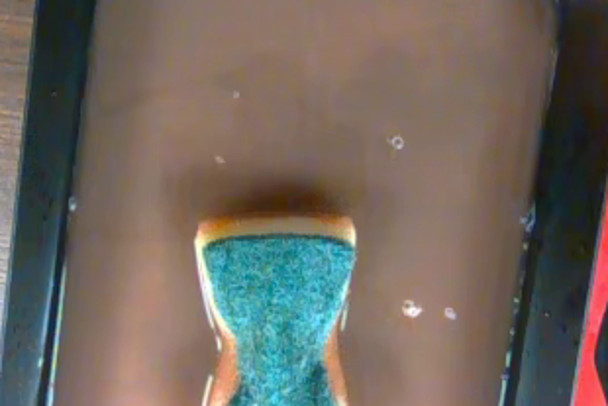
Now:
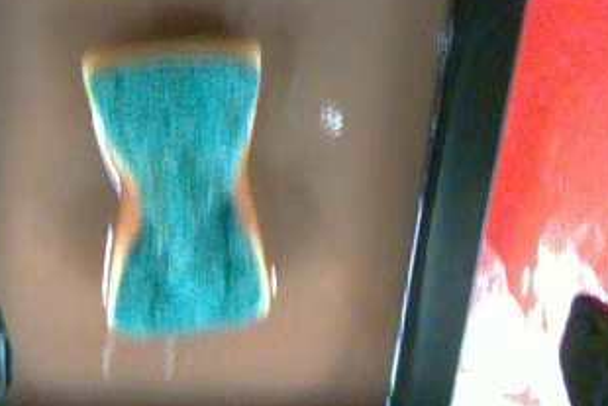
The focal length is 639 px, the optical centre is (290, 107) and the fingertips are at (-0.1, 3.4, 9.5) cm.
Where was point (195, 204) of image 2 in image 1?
[290, 368]
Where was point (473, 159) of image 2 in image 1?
[557, 340]
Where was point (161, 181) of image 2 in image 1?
[261, 345]
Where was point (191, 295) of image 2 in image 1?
out of view
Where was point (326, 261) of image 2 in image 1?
out of view
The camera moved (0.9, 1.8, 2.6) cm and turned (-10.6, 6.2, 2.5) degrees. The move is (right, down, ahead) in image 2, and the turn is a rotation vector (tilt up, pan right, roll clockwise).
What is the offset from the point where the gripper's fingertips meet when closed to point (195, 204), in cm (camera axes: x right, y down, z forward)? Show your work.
In image 1: (290, 368)
Lens distortion: small
Without the rotation = (290, 368) rotated by (10.6, -6.2, -2.5) degrees = (231, 240)
Disparity in x = 231 - 195 = 36 px
Pixels from centre = 231 - 290 = -59 px
Depth = (focal length · move right - pixels from centre · move ahead) / disparity = (639 · 0.9 - (-59) · 2.6) / 36 = (575.1 - (-153.4)) / 36 = 728.5 / 36 = 20.2 cm
Right of the camera = (x - centre x) · depth / focal length = (195 - 290) · 20.2 / 639 = -3.0 cm
Down from the camera = (y - centre y) · depth / focal length = (204 - 107) · 20.2 / 639 = 3.1 cm
From the fingertips = (right, down, depth) - fingertips = (-3.0, 3.1, 20.2) - (-0.1, 3.4, 9.5) = (-2.9, -0.3, 10.7) cm
Would the fingertips close on that exact spot? no
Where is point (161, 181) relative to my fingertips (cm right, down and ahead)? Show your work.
In image 1: (261, 345)
Lens distortion: small
Without the rotation = (261, 345) rotated by (10.6, -6.2, -2.5) degrees = (202, 222)
Disparity in x = 202 - 161 = 41 px
Pixels from centre = 202 - 290 = -88 px
Depth = (focal length · move right - pixels from centre · move ahead) / disparity = (639 · 0.9 - (-88) · 2.6) / 41 = (575.1 - (-228.8)) / 41 = 803.9 / 41 = 19.6 cm
Right of the camera = (x - centre x) · depth / focal length = (161 - 290) · 19.6 / 639 = -4.0 cm
Down from the camera = (y - centre y) · depth / focal length = (181 - 107) · 19.6 / 639 = 2.3 cm
From the fingertips = (right, down, depth) - fingertips = (-4.0, 2.3, 19.6) - (-0.1, 3.4, 9.5) = (-3.9, -1.1, 10.1) cm
Would the fingertips close on that exact spot? no
